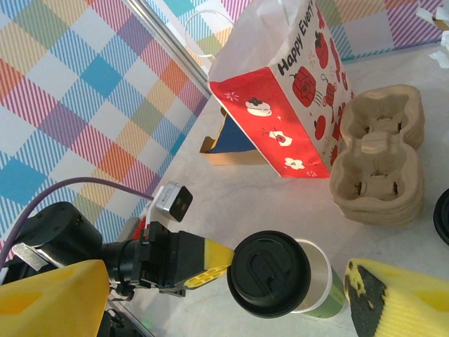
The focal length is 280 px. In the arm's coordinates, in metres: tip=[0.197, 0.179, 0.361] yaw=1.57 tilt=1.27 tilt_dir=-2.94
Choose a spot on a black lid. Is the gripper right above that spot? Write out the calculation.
Black lid: pixel (269, 274)
Spot straight below the gripper: below the image
Error right in the image ≈ -0.062 m
Error up in the image ≈ 0.073 m
Image right, in the arm's axes = (cos(yaw), sin(yaw)) = (cos(1.57), sin(1.57)) = (0.001, 1.000)
Image up, in the arm's axes = (-sin(yaw), cos(yaw)) = (-1.000, 0.001)
Move = error right × image right + error up × image up = -0.062 × (0.001, 1.000) + 0.073 × (-1.000, 0.001) = (-0.073, -0.062) m
New position = tip + move = (0.197, 0.179) + (-0.073, -0.062) = (0.124, 0.117) m
Distance to move = √((-0.073)² + (-0.062)²) = 0.096 m
Lined up (within 0.02 m)? 0.096 ≥ 0.02, so no
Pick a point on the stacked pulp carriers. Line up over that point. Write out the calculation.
Stacked pulp carriers: pixel (379, 154)
Spot straight below the gripper: below the image
Error right in the image ≈ 0.083 m
Error up in the image ≈ 0.238 m
Image right, in the arm's axes = (cos(yaw), sin(yaw)) = (cos(1.57), sin(1.57)) = (0.001, 1.000)
Image up, in the arm's axes = (-sin(yaw), cos(yaw)) = (-1.000, 0.001)
Move = error right × image right + error up × image up = 0.083 × (0.001, 1.000) + 0.238 × (-1.000, 0.001) = (-0.238, 0.083) m
New position = tip + move = (0.197, 0.179) + (-0.238, 0.083) = (-0.041, 0.262) m
Distance to move = √((-0.238)² + 0.083²) = 0.252 m
Lined up to begin with (within 0.02 m)? 0.252 ≥ 0.02, so no
